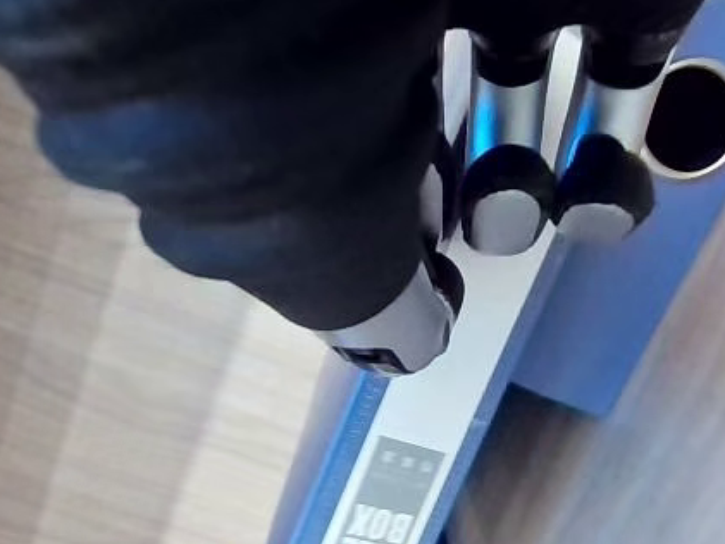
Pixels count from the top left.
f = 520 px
What is the distance between the camera and the blue folder at 643,286 (millimetres)? Number only.
175

At what distance from the camera does the point at 369,479 appear (millimetres)? Number only.
159

Does the point at 656,451 lie beyond 300 mm of the camera?
no

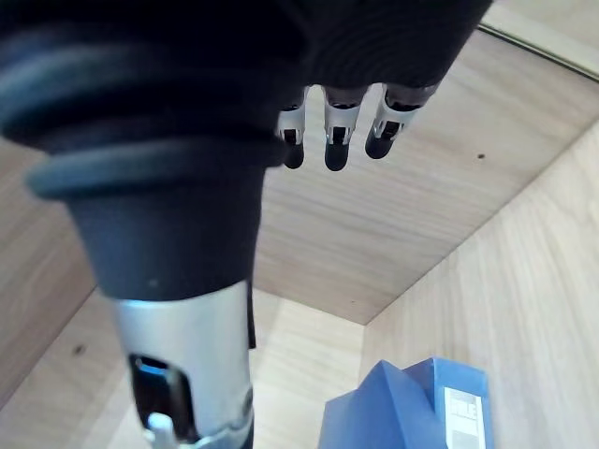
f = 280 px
What is the distance between the camera and the point at 315,392 (millimetres)? Number only.
451

At what distance from the camera does the point at 363,274 appear (millimetres)? Number only.
460

Does the point at 333,282 lie beyond 930 mm of the camera?
no

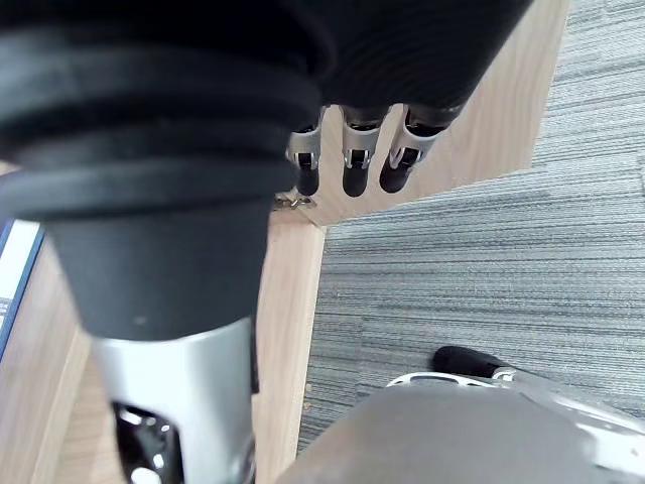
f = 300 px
What is the distance between the camera and the carpet at 484,272 (millimetres)? Number only.
595

At what distance from the camera does the point at 436,313 appear (millimetres)? Number only.
610

Does the point at 511,188 lie beyond 370 mm of the camera?
yes

